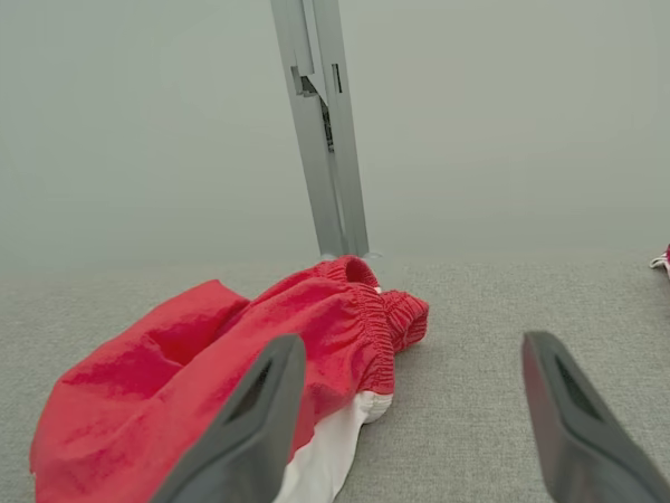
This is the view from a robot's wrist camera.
farthest of the surface at <407, 368> and the surface at <115, 152>: surface at <115, 152>
depth gap the surface at <552, 116> vs the surface at <401, 474> (centimeters): 43.0
camera depth of the surface at <641, 296> (centimeters): 37.2
range to the surface at <438, 145> (centimeters): 73.4
